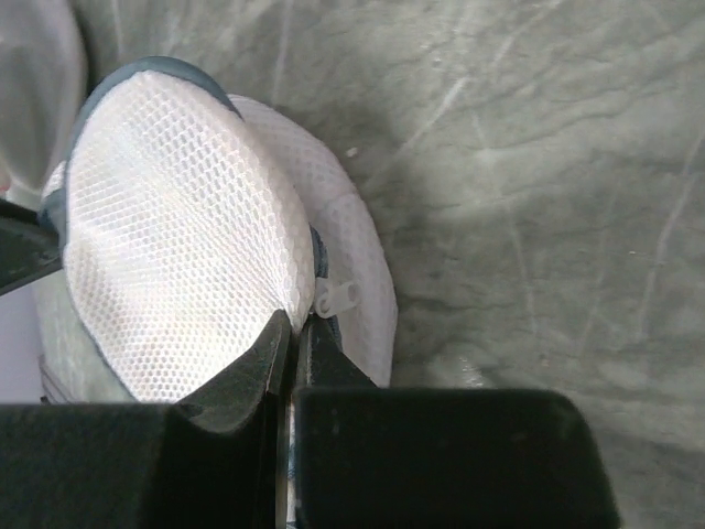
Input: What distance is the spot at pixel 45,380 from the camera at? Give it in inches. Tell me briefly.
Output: In this image, the depth of the spot at pixel 45,380 is roughly 28.4 in.
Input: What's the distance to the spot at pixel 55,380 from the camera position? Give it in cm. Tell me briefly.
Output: From the viewpoint of this photo, the spot at pixel 55,380 is 66.7 cm away.
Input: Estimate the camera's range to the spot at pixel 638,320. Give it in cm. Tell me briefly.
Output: Looking through the camera, the spot at pixel 638,320 is about 10.7 cm away.
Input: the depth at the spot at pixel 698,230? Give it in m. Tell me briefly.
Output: The z-distance from the camera to the spot at pixel 698,230 is 0.097 m.
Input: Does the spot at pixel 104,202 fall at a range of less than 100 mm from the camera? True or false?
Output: false
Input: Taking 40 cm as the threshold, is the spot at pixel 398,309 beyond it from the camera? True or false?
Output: false
